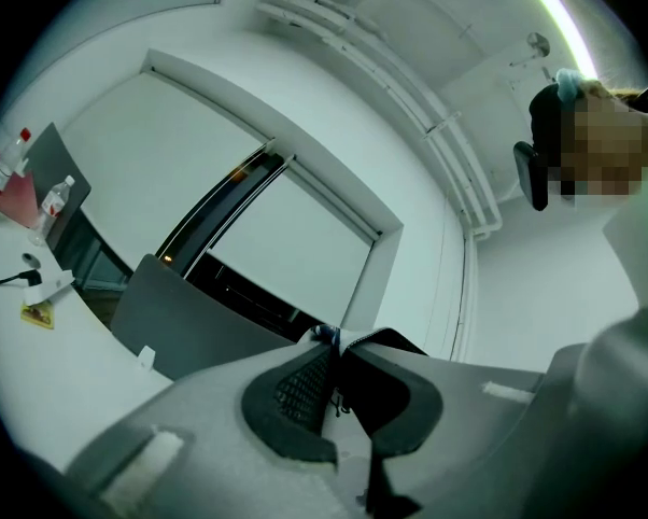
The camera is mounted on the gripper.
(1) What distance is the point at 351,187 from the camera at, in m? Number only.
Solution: 0.818
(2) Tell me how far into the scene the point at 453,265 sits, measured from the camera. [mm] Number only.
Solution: 1218
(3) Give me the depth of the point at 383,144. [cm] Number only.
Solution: 98.0
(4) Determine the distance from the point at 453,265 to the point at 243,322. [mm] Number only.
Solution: 1608
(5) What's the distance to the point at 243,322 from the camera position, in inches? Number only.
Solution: 14.3
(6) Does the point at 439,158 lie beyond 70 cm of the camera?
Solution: yes
